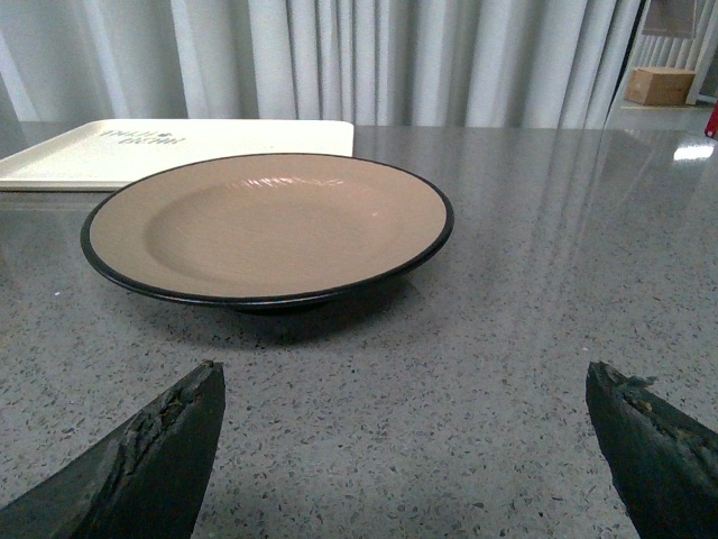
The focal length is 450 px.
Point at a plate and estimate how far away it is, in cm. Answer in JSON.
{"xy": [269, 219], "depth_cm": 33.1}
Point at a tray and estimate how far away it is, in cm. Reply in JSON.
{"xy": [168, 152], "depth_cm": 55.7}
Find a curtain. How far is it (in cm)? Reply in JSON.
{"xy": [369, 56], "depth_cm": 64.6}
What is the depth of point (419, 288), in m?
0.29
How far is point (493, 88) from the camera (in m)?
0.67
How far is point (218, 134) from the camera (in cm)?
63.1
